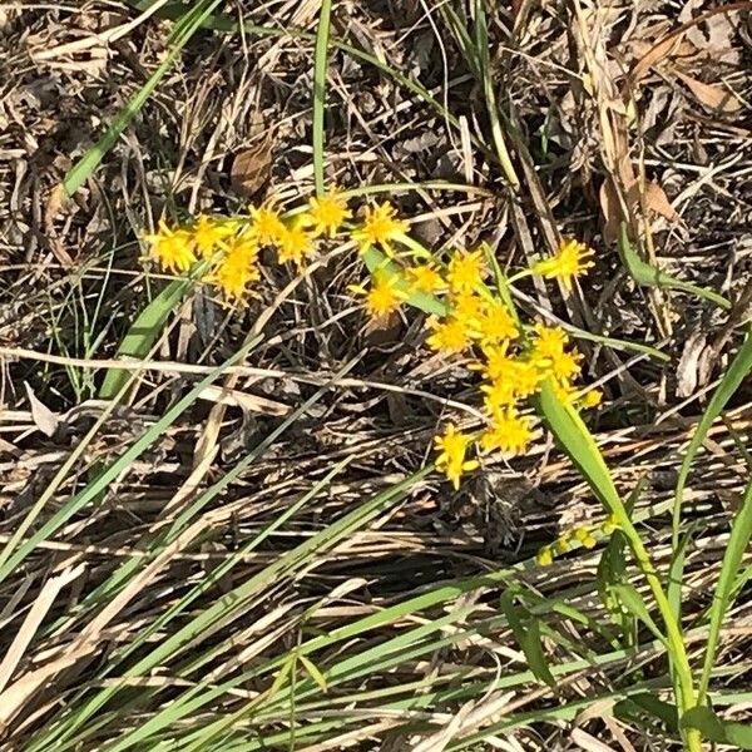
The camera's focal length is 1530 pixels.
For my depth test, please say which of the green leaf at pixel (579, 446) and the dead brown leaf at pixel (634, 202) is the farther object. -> the dead brown leaf
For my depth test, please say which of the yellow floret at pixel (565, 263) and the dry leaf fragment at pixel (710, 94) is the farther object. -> the dry leaf fragment
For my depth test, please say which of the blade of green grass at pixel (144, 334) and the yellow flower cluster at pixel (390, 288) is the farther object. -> the blade of green grass
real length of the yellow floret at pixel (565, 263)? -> about 1.2 cm
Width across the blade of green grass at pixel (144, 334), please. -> about 0.6 cm
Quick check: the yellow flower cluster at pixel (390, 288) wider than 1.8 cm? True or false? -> true
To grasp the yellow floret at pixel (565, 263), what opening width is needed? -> about 0.8 cm
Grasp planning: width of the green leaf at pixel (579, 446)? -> about 0.5 cm
